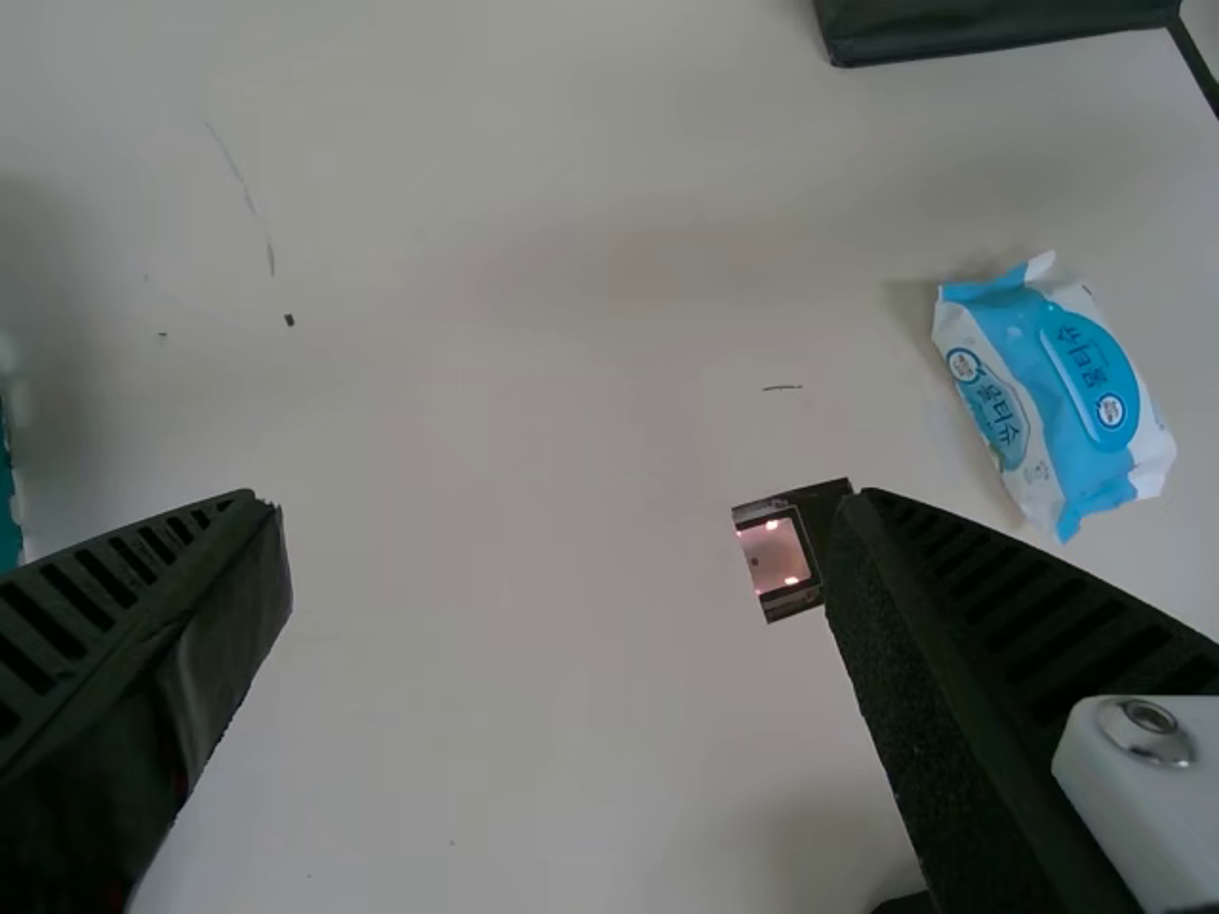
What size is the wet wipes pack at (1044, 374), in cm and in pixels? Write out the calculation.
Real size ~ 13.4 cm
Edge pixels: (997, 279), (1111, 507)
Size in the image = sqrt((1111 - 997)**2 + (507 - 279)**2) = 255 px
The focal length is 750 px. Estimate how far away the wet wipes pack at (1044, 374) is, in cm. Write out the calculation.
Depth = focal length * real size / size in the image = 750 * 13.4 / 255 = 39.4 cm
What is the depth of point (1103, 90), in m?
0.510
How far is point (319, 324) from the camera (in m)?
0.368
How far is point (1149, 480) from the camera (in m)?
0.393
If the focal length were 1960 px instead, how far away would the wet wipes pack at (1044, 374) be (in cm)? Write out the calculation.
Depth = focal length * real size / size in the image = 1960 * 13.4 / 255 = 103.0 cm
